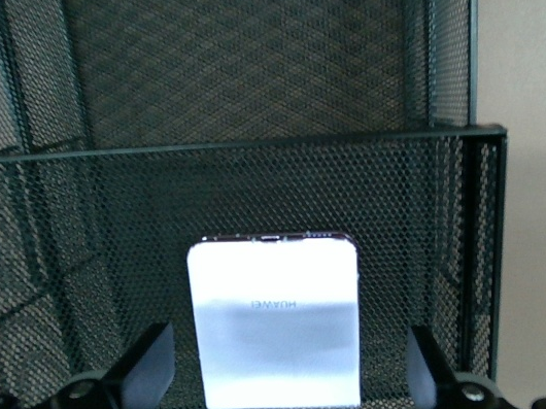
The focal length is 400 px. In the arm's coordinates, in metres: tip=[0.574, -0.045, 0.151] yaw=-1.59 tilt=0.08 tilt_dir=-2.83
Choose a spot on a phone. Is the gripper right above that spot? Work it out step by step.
Phone: at (274, 324)
Going straight down, the gripper lands at: (294, 317)
Gap right in the image ≈ -0.009 m
Gap up in the image ≈ -0.003 m
Image right, in the arm's axes = (cos(yaw), sin(yaw)) = (cos(-1.59), sin(-1.59)) = (-0.019, -1.000)
Image up, in the arm's axes = (-sin(yaw), cos(yaw)) = (1.000, -0.019)
Move = gap right × image right + gap up × image up = -0.009 × (-0.019, -1.000) + (-0.003) × (1.000, -0.019) = (-0.003, 0.009) m
Goal = tip + move = (0.574, -0.045) + (-0.003, 0.009) = (0.571, -0.036) m
Distance to move = √((-0.003)² + 0.009²) = 0.009 m
Lined up (within 0.02 m)? 0.009 < 0.02, so yes
